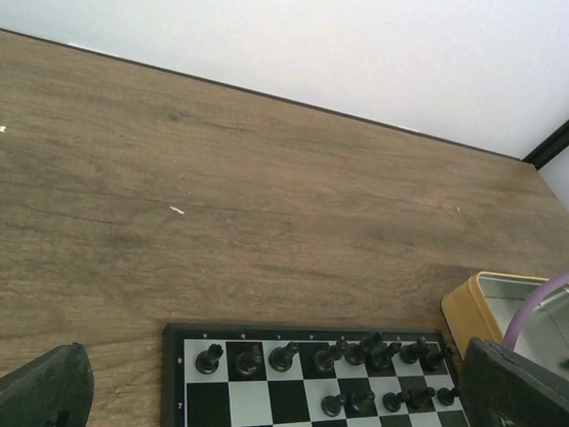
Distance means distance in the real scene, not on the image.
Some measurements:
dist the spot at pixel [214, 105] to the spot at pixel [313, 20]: 7.0 inches
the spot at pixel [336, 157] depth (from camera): 22.4 inches
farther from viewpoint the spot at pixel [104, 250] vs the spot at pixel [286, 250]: the spot at pixel [286, 250]
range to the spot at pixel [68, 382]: 3.3 inches
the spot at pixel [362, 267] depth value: 17.8 inches
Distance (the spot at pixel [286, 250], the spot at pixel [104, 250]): 7.0 inches
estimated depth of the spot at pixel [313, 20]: 21.6 inches
